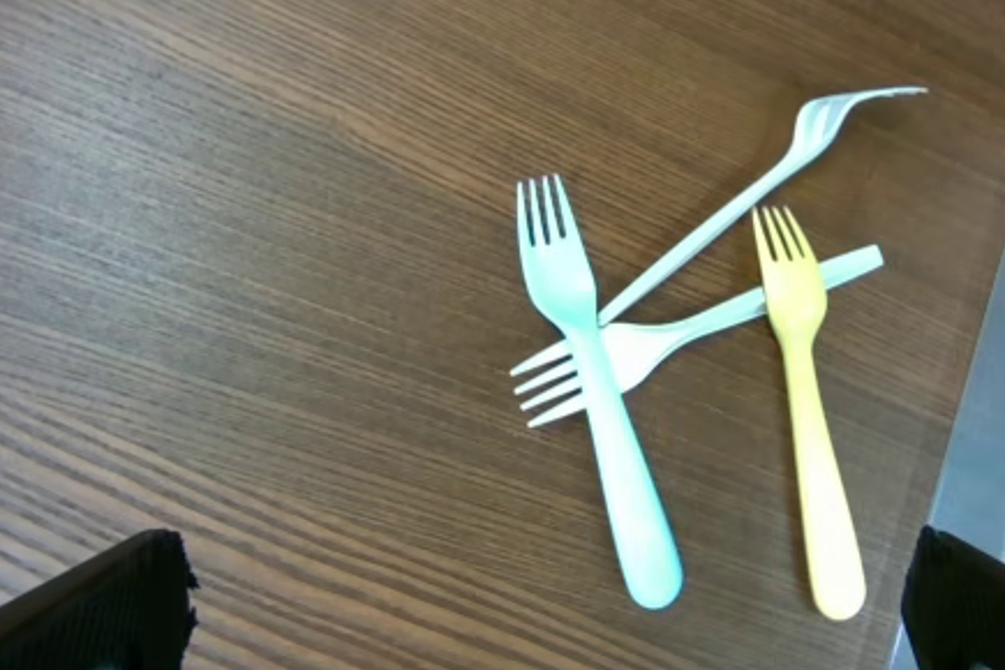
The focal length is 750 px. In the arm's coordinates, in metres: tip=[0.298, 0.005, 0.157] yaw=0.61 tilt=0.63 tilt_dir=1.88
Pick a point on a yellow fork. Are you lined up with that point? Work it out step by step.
Yellow fork: at (788, 262)
Spot straight below the gripper: (444, 466)
Offset right in the picture ≈ 0.129 m
Offset up in the picture ≈ 0.078 m
Picture right, in the arm's axes = (cos(yaw), sin(yaw)) = (cos(0.61), sin(0.61)) = (0.820, 0.573)
Picture up, in the arm's axes = (-sin(yaw), cos(yaw)) = (-0.573, 0.820)
Move = offset right × picture right + offset up × picture up = 0.129 × (0.820, 0.573) + 0.078 × (-0.573, 0.820) = (0.061, 0.138) m
New position = tip + move = (0.298, 0.005) + (0.061, 0.138) = (0.359, 0.143) m
Length of the move = √(0.061² + 0.138²) = 0.151 m
Lined up (within 0.02 m)? 0.151 ≥ 0.02, so no
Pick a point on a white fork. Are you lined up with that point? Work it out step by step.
White fork: at (638, 343)
Spot straight below the gripper: (444, 466)
Offset right in the picture ≈ 0.068 m
Offset up in the picture ≈ 0.045 m
Picture right, in the arm's axes = (cos(yaw), sin(yaw)) = (cos(0.61), sin(0.61)) = (0.820, 0.573)
Picture up, in the arm's axes = (-sin(yaw), cos(yaw)) = (-0.573, 0.820)
Move = offset right × picture right + offset up × picture up = 0.068 × (0.820, 0.573) + 0.045 × (-0.573, 0.820) = (0.030, 0.076) m
New position = tip + move = (0.298, 0.005) + (0.030, 0.076) = (0.328, 0.081) m
Length of the move = √(0.030² + 0.076²) = 0.082 m
Lined up (within 0.02 m)? 0.082 ≥ 0.02, so no
